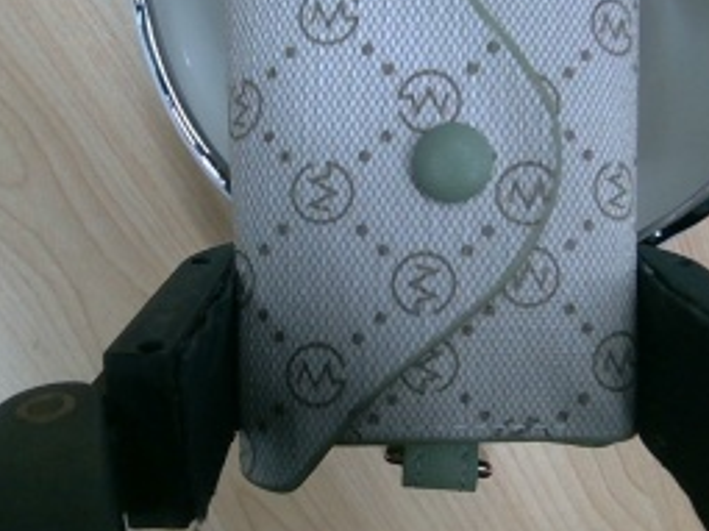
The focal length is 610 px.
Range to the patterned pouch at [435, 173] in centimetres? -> about 7.7 cm
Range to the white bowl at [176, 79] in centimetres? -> about 11.9 cm
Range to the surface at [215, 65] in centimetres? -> about 12.7 cm
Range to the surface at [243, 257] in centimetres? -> about 8.4 cm
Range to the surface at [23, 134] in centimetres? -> about 17.7 cm
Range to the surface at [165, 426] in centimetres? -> about 6.8 cm
